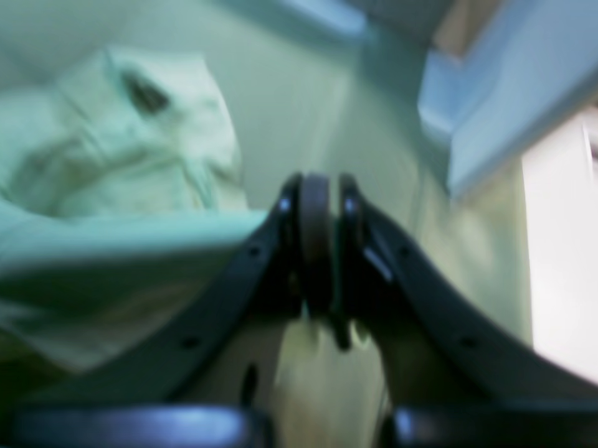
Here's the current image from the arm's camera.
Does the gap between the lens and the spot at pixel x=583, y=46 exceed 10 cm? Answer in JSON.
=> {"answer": true}
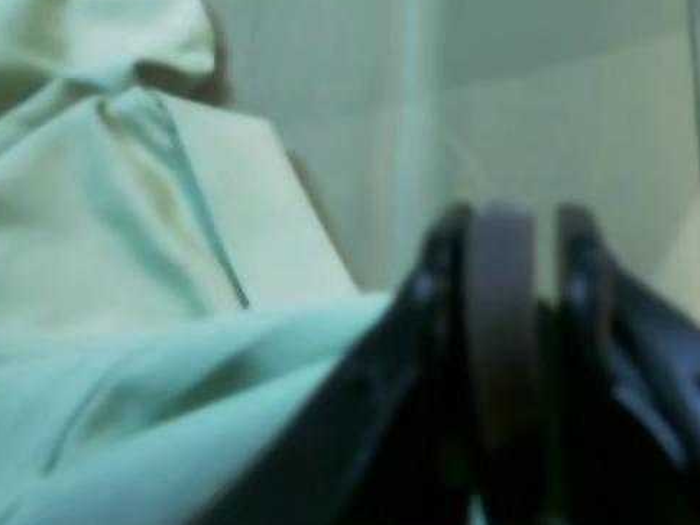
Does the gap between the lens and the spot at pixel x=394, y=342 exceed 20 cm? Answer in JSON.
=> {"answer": false}
